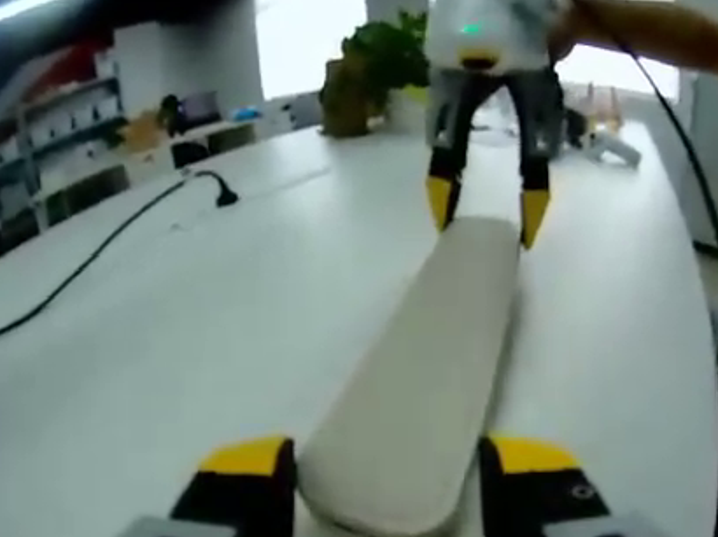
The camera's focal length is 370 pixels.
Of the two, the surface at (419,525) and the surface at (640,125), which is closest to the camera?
The surface at (419,525)
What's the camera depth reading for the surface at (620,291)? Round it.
0.2 m
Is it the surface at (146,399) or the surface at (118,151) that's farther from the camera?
The surface at (118,151)
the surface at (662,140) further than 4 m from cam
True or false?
False
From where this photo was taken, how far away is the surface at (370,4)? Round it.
2.5 m
